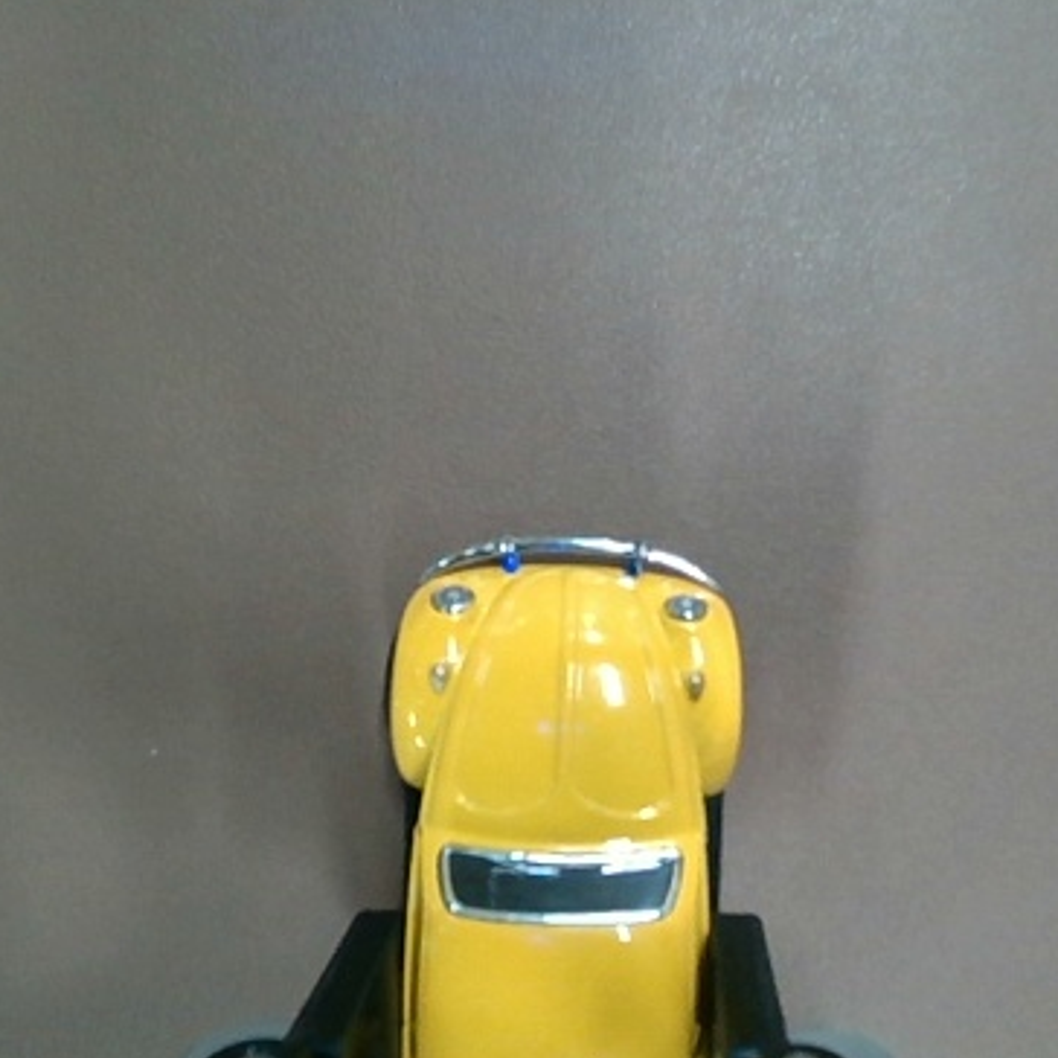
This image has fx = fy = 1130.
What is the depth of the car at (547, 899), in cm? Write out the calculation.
Real size ≈ 3.8 cm
Endpoints: (408, 899), (716, 899)
Size in the image = 716 − 408 = 308 px
Depth = focal length × real size / size in the image = 1130 × 3.8 / 308 = 13.9 cm
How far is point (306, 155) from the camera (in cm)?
15.4
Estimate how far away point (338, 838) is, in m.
0.162
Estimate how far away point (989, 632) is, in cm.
16.8
